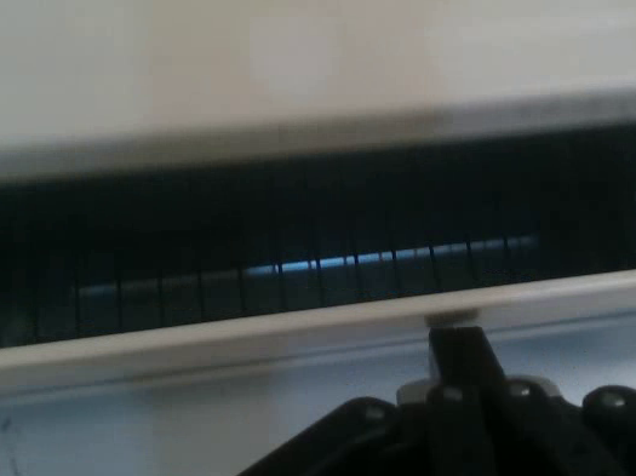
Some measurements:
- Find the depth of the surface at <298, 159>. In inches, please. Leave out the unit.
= 7
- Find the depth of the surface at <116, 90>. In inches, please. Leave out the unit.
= 7
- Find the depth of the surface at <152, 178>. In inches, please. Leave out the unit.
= 7
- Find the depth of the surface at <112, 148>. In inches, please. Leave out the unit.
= 7
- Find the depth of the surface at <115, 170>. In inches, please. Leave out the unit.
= 7
